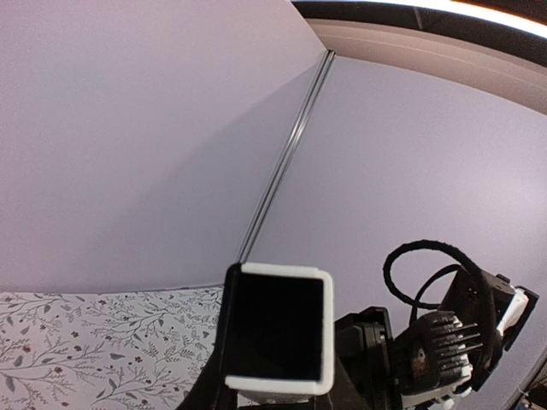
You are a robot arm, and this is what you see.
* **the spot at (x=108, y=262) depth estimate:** 64.0 centimetres.
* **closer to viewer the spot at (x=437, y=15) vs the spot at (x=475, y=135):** The spot at (x=475, y=135).
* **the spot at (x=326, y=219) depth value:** 91.3 centimetres.
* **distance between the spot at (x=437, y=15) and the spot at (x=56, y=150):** 283.8 centimetres.
